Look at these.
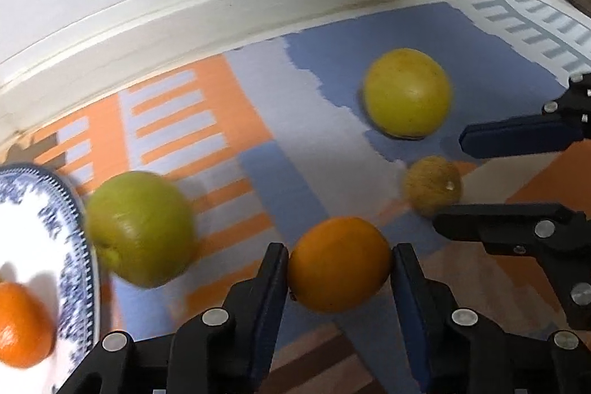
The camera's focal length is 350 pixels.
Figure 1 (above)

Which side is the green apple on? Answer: left
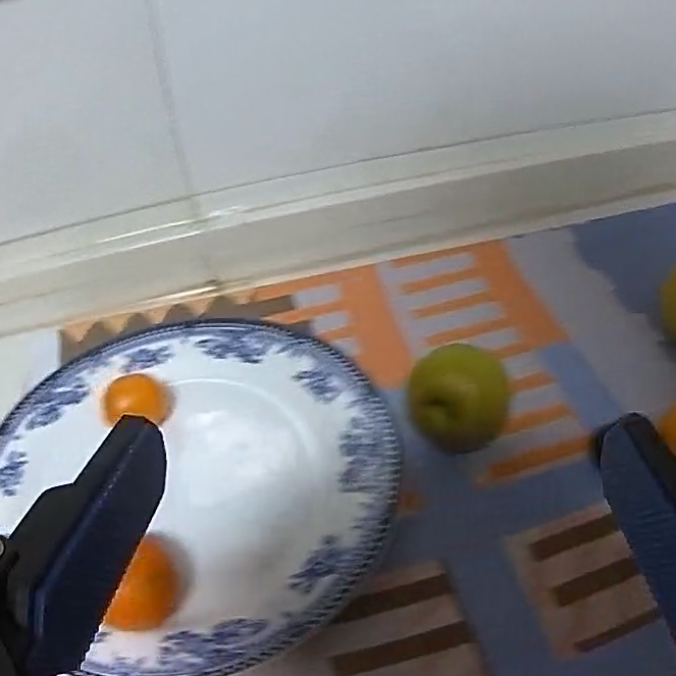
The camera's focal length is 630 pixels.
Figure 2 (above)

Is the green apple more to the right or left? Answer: right
